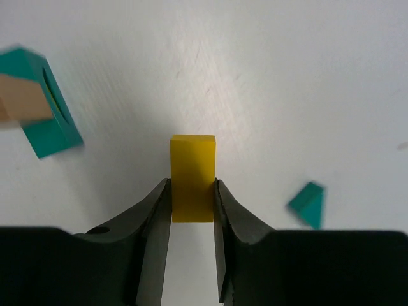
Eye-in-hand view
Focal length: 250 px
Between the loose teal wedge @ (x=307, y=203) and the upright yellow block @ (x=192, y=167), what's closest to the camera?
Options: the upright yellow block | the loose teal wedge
the upright yellow block
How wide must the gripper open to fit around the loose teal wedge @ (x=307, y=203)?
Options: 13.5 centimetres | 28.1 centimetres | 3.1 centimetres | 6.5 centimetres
3.1 centimetres
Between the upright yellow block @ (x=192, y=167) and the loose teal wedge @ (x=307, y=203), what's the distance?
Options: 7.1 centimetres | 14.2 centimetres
14.2 centimetres
